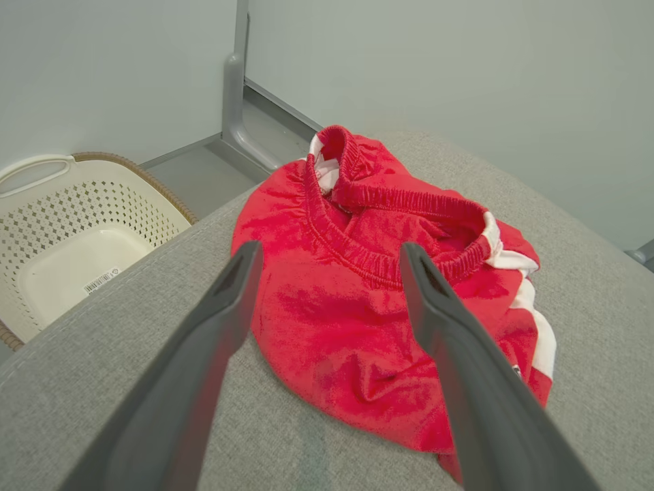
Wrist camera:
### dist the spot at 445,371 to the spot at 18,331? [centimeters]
I get 46.8 centimetres.

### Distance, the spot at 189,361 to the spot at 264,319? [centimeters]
approx 10.9 centimetres

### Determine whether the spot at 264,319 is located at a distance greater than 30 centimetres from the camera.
No.

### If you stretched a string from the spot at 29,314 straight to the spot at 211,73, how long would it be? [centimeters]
The distance is about 47.5 centimetres.

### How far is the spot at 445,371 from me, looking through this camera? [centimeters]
It's 7.4 centimetres away.

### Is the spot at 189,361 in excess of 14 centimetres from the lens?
No.

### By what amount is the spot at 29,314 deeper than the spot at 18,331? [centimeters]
Looks like 10.4 centimetres.

